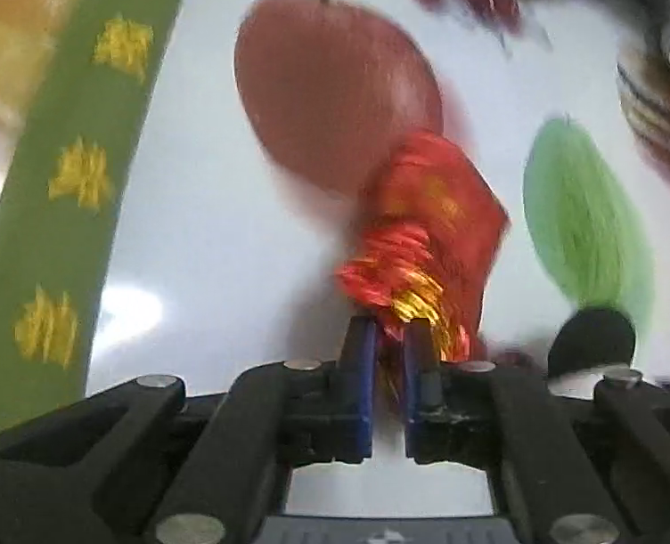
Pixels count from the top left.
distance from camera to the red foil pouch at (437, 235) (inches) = 7.4
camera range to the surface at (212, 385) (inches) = 7.0
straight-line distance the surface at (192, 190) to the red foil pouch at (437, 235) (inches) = 2.8
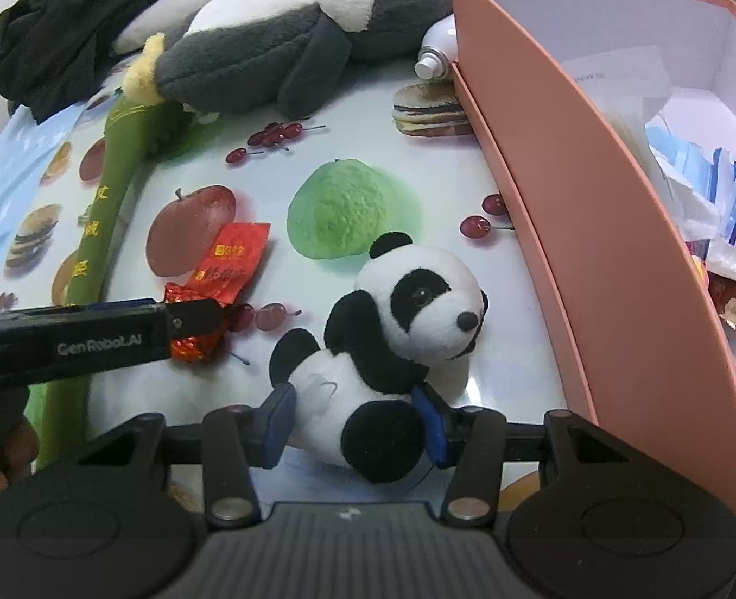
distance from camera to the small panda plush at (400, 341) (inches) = 5.5
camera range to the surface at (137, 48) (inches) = 20.2
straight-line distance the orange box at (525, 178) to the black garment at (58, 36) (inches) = 30.3
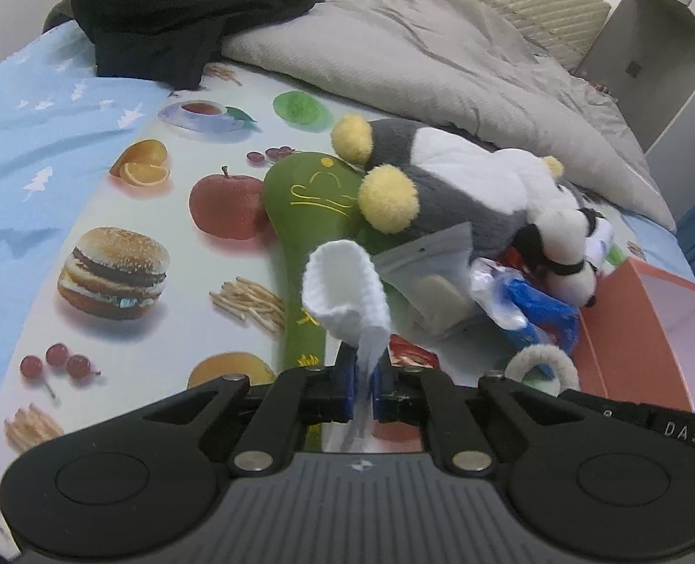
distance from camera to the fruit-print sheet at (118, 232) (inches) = 11.0
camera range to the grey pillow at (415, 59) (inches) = 22.8
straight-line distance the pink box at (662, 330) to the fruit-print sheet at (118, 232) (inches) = 20.0
